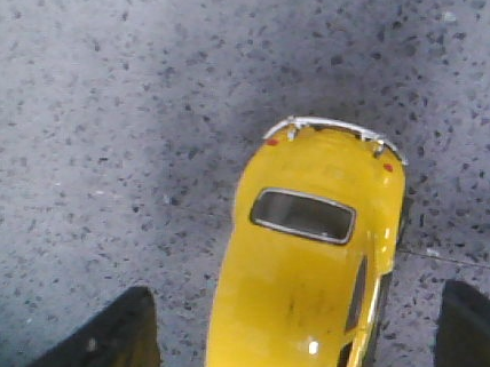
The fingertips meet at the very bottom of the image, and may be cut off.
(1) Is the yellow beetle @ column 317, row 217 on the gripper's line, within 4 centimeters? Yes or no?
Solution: Yes.
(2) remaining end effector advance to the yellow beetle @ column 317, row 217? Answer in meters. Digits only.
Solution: 0.026
